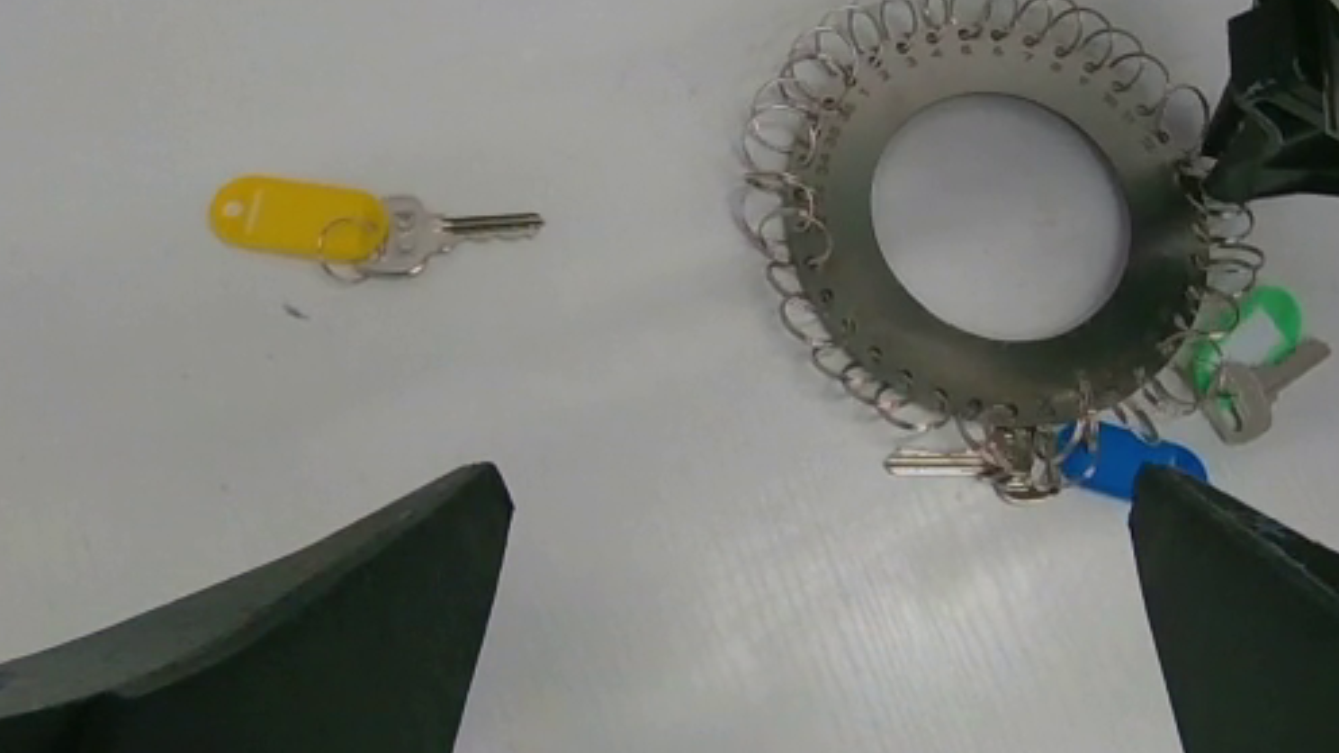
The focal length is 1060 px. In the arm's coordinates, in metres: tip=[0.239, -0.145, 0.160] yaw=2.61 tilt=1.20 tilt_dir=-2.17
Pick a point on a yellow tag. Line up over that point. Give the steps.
Yellow tag: at (314, 222)
Where the gripper would land: (731, 590)
Gap right in the image ~ -0.121 m
Gap up in the image ~ 0.098 m
Image right, in the arm's axes = (cos(yaw), sin(yaw)) = (cos(2.61), sin(2.61)) = (-0.862, 0.507)
Image up, in the arm's axes = (-sin(yaw), cos(yaw)) = (-0.507, -0.862)
Move = gap right * image right + gap up * image up = -0.121 * (-0.862, 0.507) + 0.098 * (-0.507, -0.862) = (0.055, -0.146) m
Goal = tip + move = (0.239, -0.145) + (0.055, -0.146) = (0.294, -0.291) m
Distance to move = sqrt(0.055**2 + (-0.146)**2) = 0.156 m
Already lined up (within 0.02 m)? 0.156 >= 0.02, so no
